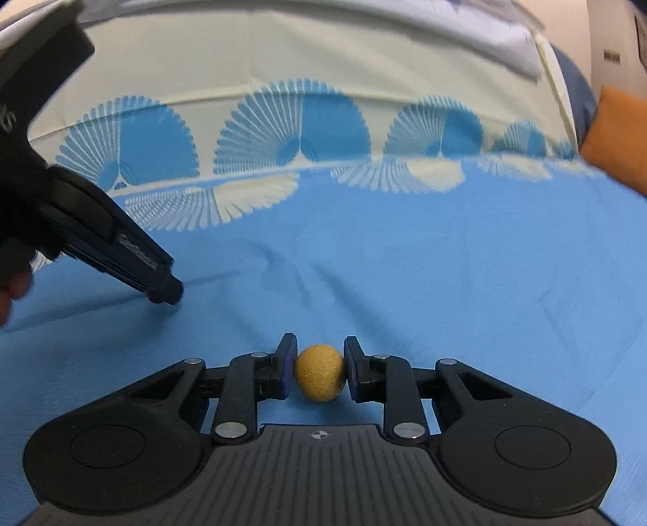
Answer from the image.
Question: What is the Euclidean distance between the yellow ball fruit located at (320, 372) and the point at (126, 166)?
Answer: 45.5 cm.

Question: Please compute the straight-line distance between the point at (300, 76) and the point at (413, 295).
Answer: 41.1 cm.

Question: How far away does the yellow ball fruit located at (320, 372) sit from the point where this was shot?
Answer: 12.1 cm.

Question: The point at (300, 76) is how far from the camera?
Answer: 42.5 cm.

Question: Which one is closer up, the point at (413, 295) or the point at (568, 393)?
Answer: The point at (568, 393).

Question: i need the depth for the point at (366, 216)
Answer: 33.1 cm.

Question: Compute the depth of the point at (184, 313) in camera coordinates.
Answer: 21.0 cm.

Question: Calculate the distance from the point at (366, 216) to the point at (184, 313).
Answer: 21.6 cm.

